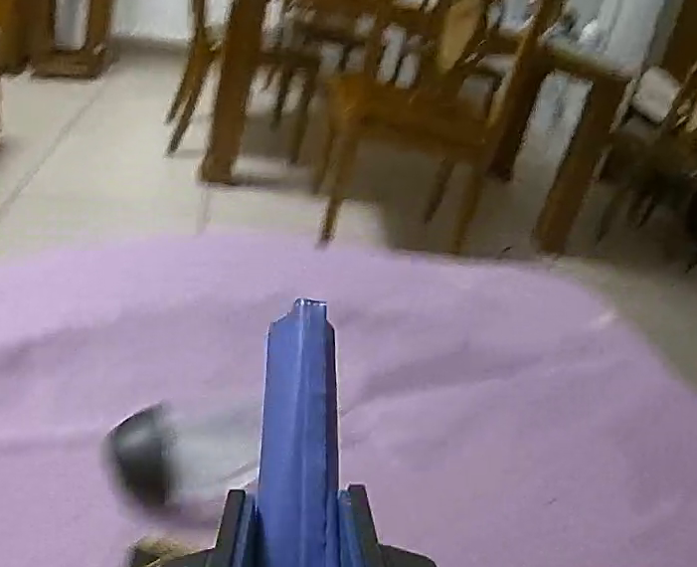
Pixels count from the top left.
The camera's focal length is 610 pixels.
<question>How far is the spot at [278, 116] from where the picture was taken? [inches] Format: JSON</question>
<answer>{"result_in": 105.6}</answer>
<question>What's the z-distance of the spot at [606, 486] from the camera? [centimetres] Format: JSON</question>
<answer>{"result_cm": 24.9}</answer>
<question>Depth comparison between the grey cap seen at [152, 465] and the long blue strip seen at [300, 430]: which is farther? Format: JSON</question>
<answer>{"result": "grey cap"}</answer>
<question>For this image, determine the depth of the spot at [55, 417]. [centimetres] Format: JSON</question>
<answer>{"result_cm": 20.7}</answer>
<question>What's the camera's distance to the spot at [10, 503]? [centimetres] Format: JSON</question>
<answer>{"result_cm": 17.1}</answer>
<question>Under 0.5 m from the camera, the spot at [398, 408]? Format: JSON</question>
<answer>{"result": true}</answer>
